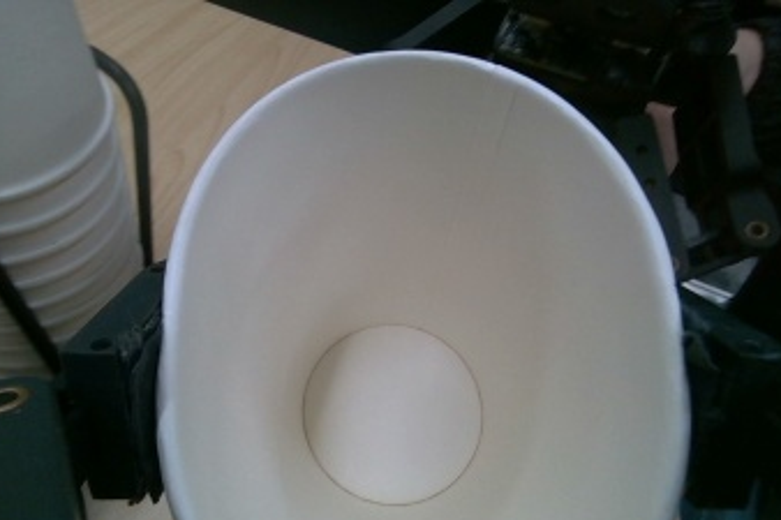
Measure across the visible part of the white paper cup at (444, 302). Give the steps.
Physical size: about 7.3 cm
Edge pixels: (165, 302), (675, 302)
Size in the image = 675 - 165 = 510 px
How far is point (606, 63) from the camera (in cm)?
14.6
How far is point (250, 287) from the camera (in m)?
0.092
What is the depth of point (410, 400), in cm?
13.5
